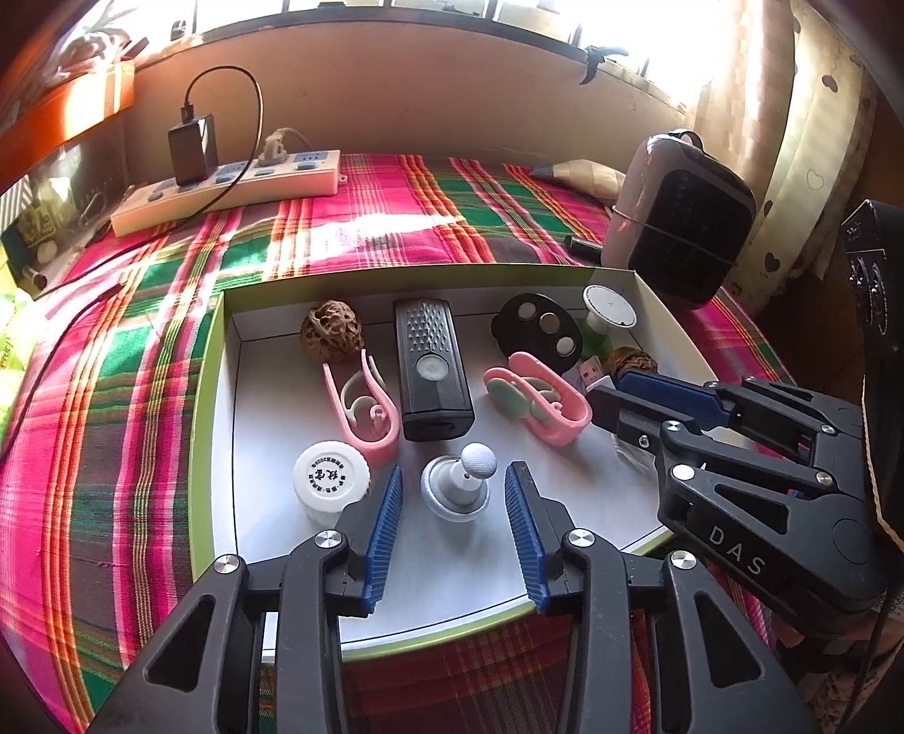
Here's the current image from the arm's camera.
[request] Edge to edge, how wide is the black remote at (438,411)? Roughly is fine. Say it as you would aloud.
[reply] twenty-six millimetres
[request] So how far away from us is the black remote at (438,411) in this picture? Roughly is fine. Say it as you would aloud.
[reply] one hundred twenty-eight millimetres
